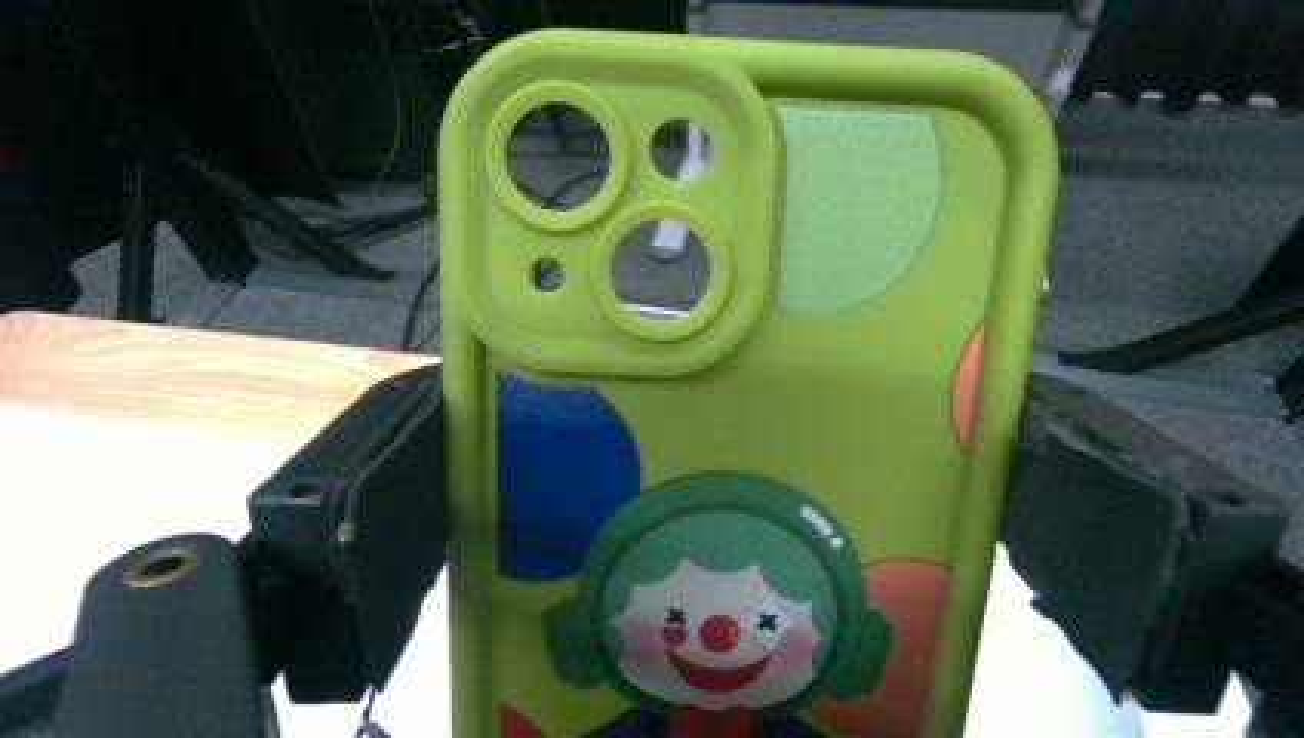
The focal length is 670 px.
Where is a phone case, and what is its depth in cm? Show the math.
Location: (730, 441)
Edges: (447, 384), (1022, 384)
Size in pixels = 1022 − 447 = 575 px
Real size ≈ 6.9 cm
Distance from the camera = focal length × real size ÷ size in pixels = 670 × 6.9 ÷ 575 = 8.0 cm
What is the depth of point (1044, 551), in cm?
7.8
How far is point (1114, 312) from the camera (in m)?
1.307
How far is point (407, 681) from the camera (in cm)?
30.0
